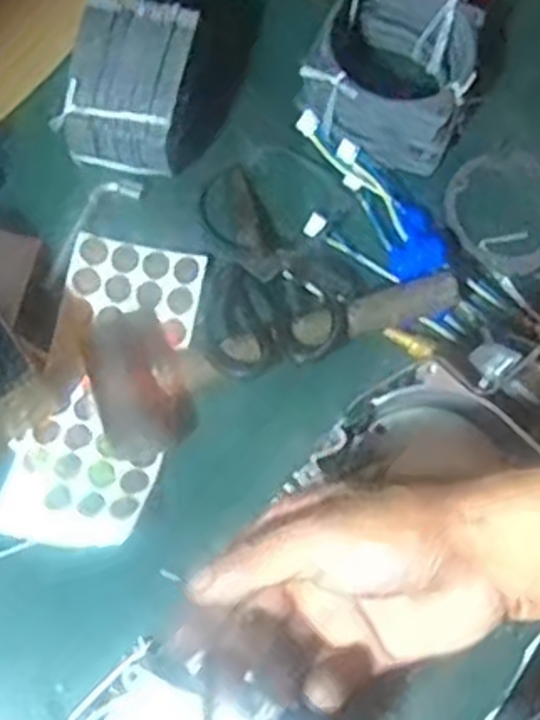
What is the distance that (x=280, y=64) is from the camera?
2.607 feet

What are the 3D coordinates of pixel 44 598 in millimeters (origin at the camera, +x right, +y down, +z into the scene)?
(-160, 168, 652)

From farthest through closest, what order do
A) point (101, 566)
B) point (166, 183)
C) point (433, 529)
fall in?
point (166, 183)
point (101, 566)
point (433, 529)

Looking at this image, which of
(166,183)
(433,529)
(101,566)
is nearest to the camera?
(433,529)

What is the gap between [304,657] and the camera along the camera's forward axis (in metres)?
0.431

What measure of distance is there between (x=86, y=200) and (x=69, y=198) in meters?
0.015

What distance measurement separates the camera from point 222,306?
712 millimetres

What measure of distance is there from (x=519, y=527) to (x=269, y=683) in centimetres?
14.0

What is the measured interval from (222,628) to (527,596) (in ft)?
0.453

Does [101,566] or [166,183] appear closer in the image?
[101,566]

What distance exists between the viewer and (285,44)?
80.0 centimetres

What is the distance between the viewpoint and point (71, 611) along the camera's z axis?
65.0 cm

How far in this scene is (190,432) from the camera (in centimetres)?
68.9

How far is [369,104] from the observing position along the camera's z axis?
72.5cm

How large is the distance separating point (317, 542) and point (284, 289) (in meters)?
0.361

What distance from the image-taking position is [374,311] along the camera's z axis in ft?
2.248

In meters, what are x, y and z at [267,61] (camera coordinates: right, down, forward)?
(-0.003, -0.251, 0.797)

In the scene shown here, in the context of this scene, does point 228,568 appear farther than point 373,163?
No

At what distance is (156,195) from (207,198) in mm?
40

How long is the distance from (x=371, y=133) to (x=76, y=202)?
239 mm

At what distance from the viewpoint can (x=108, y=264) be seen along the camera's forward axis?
0.733 meters

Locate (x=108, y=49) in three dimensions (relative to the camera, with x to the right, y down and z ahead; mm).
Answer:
(-115, -219, 665)

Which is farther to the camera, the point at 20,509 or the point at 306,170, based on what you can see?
the point at 306,170
